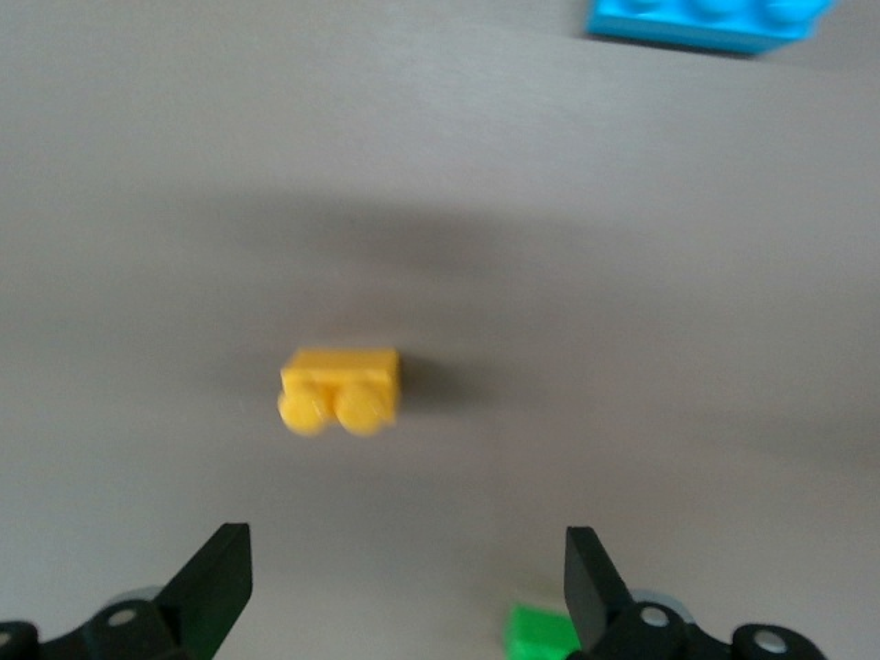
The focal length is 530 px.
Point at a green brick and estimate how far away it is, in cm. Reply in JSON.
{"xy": [539, 633], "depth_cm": 38.6}
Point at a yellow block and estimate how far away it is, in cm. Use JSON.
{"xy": [349, 388], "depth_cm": 29.5}
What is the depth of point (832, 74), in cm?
27.7
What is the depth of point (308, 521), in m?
0.383
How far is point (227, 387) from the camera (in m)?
0.346
